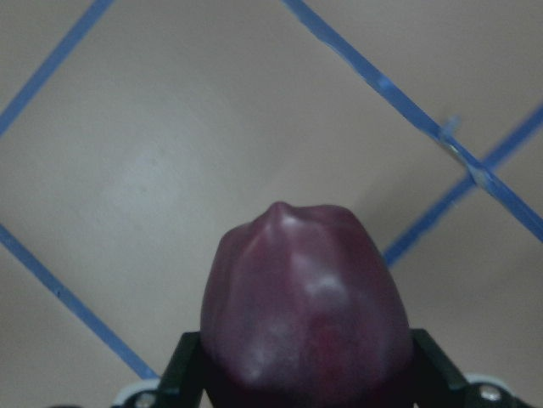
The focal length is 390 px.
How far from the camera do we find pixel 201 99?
247mm

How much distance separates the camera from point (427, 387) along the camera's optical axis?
0.128 meters

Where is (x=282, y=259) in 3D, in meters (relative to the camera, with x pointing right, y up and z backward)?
(0.003, -0.019, -0.131)

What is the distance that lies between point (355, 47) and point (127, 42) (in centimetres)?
14.3

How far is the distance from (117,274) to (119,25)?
0.160m

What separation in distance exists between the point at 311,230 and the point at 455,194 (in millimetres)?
136

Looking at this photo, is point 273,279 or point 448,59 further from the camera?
point 448,59

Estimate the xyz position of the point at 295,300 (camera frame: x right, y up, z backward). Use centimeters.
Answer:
(0.7, -3.0, -12.5)

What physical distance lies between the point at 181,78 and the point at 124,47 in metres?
0.043

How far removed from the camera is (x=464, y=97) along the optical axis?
23.0cm

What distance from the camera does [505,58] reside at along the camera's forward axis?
0.226 meters

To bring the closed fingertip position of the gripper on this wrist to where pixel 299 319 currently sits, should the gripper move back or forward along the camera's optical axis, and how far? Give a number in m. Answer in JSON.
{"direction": "back", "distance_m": 0.037}

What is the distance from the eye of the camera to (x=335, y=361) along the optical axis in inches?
4.72

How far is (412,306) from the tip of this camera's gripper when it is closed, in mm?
108

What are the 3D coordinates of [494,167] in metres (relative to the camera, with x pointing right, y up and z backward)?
(0.129, 0.021, -0.230)

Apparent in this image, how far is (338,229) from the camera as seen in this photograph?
14.0 centimetres

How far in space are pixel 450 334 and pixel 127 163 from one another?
22.7 cm

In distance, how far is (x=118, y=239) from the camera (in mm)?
257

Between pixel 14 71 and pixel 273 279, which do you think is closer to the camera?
pixel 273 279

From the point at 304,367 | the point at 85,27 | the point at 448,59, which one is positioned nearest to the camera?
the point at 304,367

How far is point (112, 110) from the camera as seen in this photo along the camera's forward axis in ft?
0.831

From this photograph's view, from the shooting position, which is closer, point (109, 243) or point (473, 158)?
point (473, 158)

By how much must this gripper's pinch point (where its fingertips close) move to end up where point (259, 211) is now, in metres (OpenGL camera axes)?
(-0.021, 0.053, -0.087)

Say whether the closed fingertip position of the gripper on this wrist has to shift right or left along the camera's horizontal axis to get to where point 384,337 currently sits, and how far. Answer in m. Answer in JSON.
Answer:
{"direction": "right", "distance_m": 0.024}

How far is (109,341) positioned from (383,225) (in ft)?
0.634

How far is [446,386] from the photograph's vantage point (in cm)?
11.3

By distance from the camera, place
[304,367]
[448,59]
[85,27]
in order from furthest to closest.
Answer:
[85,27], [448,59], [304,367]
